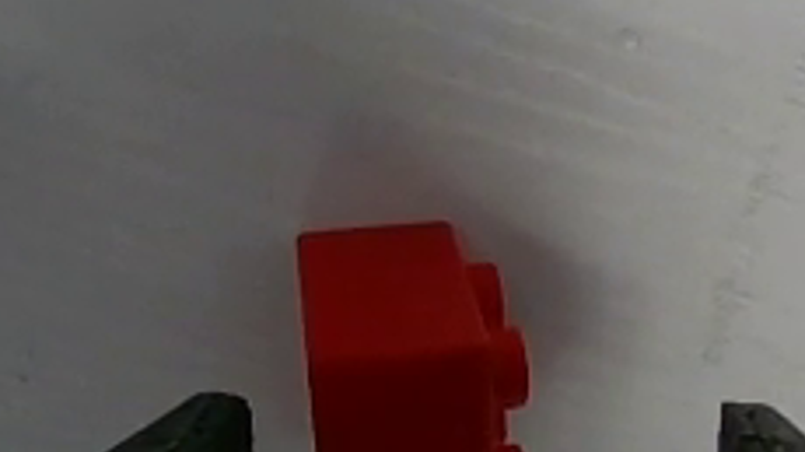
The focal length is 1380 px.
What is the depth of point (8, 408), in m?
0.172
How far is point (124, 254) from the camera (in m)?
0.166
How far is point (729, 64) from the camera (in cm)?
16.9
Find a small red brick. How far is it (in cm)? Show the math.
Pixel: (404, 411)
Edges: (314, 417), (526, 393)
Span in pixels = √((526 − 314)² + (417 − 393)²) = 213 px
Physical span ≈ 2.4 cm
Distance = focal length × physical span ÷ span in pixels = 1380 × 2.4 ÷ 213 = 15.5 cm
